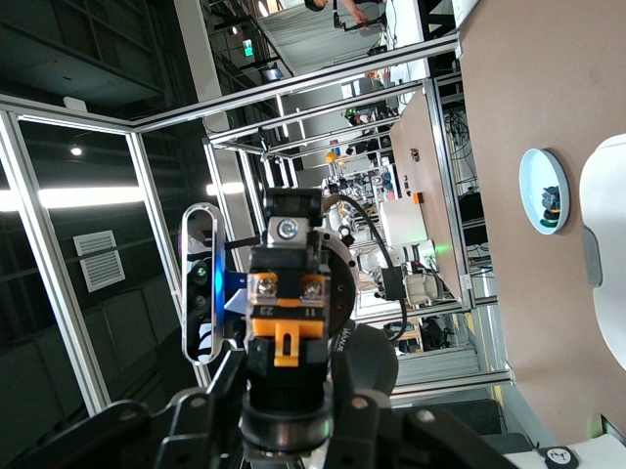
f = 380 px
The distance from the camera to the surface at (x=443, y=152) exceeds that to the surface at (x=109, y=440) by 184.3 centimeters.
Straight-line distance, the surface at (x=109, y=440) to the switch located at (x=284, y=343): 5.6 centimeters.
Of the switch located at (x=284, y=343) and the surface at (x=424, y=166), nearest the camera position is the switch located at (x=284, y=343).
